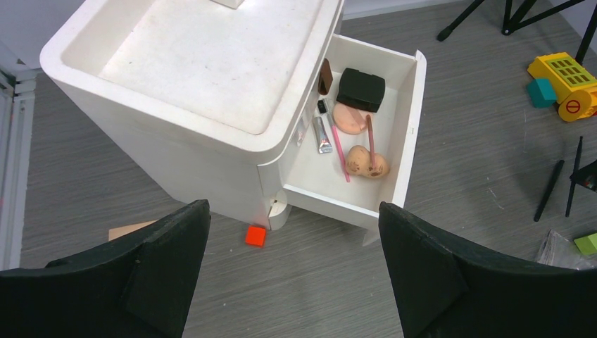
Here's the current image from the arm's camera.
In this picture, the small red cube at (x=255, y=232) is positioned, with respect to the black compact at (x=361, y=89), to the left.
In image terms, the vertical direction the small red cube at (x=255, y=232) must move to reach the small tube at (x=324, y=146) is up.
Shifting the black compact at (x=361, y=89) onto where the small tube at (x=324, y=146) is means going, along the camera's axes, 5.4 cm to the left, 8.1 cm down and 1.4 cm back.
